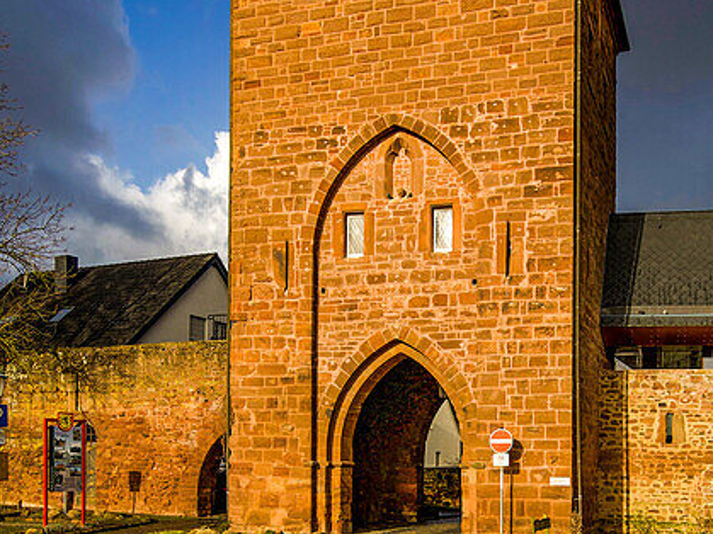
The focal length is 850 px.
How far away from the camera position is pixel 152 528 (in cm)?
2154

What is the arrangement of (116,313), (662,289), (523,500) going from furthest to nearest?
(116,313) > (662,289) > (523,500)

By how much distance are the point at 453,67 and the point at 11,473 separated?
18.9 metres

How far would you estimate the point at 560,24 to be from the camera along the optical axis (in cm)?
1834

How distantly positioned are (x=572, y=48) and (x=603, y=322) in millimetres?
6667

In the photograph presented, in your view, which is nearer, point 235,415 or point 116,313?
point 235,415

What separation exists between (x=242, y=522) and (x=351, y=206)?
25.5ft

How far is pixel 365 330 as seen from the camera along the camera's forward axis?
19.5 meters

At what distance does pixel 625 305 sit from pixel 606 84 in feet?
21.0

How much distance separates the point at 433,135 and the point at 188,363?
1024cm

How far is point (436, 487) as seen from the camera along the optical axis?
29.5m

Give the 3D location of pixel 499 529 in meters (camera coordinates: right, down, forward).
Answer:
(2.99, 5.45, 17.02)

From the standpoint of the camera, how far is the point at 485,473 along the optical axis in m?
17.6

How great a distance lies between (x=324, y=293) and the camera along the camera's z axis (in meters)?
20.1

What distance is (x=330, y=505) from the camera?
757 inches

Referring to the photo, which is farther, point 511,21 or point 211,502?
point 211,502

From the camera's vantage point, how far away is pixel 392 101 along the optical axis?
19.9 metres

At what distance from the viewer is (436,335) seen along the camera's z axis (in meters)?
18.7

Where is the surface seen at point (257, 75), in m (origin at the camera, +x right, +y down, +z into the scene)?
(-2.22, -4.56, 21.37)

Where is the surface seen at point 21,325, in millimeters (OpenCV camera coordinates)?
(-10744, 2008, 29711)

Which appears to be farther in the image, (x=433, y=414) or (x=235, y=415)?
(x=433, y=414)

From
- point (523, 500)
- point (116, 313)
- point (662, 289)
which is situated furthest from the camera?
point (116, 313)

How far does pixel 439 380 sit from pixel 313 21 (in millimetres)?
9072
